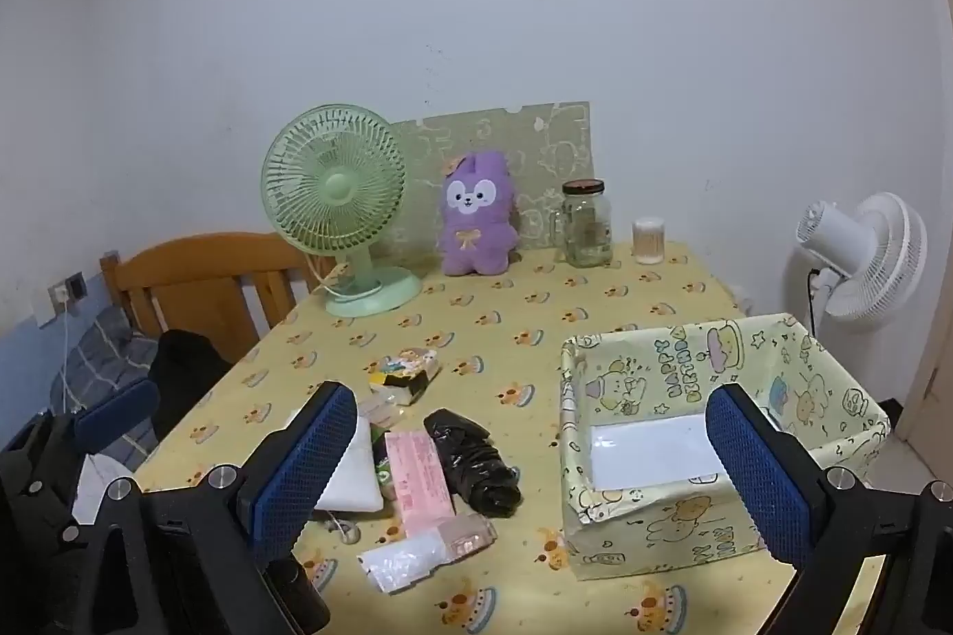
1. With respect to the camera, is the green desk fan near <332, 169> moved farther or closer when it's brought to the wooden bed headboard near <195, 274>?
farther
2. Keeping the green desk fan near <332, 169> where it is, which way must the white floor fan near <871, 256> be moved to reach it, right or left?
left
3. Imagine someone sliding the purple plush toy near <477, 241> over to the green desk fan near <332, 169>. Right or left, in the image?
left
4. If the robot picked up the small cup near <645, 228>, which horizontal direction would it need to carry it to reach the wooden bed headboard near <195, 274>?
left
